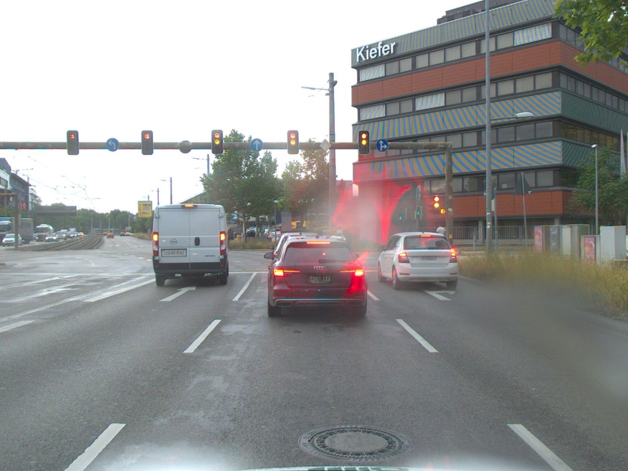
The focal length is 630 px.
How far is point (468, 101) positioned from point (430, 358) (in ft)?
179

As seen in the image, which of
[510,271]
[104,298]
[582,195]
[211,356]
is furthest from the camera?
[582,195]

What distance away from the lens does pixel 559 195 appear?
52.5 m

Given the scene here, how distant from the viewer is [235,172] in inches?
2344

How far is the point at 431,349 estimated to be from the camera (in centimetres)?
812

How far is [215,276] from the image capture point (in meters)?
18.6

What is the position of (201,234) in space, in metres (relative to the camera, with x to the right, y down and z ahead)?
(-3.14, -0.02, 17.69)

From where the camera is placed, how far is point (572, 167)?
54122 millimetres

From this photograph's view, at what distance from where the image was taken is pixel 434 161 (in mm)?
61090

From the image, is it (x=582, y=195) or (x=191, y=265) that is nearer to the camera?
(x=191, y=265)

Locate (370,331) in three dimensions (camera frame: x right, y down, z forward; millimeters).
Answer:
(887, 1424, 9900)

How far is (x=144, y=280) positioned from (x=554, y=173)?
140ft

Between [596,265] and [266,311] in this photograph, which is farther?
[596,265]

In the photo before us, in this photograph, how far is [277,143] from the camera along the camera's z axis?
2905 centimetres

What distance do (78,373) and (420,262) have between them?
10.7 m

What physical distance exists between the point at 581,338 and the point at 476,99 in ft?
172

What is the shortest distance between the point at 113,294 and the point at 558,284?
10322 millimetres

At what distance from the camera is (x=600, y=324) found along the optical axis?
34.2ft

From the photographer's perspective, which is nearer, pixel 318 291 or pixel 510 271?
pixel 318 291

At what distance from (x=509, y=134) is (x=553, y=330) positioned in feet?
187

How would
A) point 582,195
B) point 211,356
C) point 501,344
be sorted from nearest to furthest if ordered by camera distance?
point 211,356 → point 501,344 → point 582,195

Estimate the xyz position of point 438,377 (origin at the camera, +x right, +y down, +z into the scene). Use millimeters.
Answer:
(1310, 1424, 6649)

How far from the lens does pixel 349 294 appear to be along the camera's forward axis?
10636mm
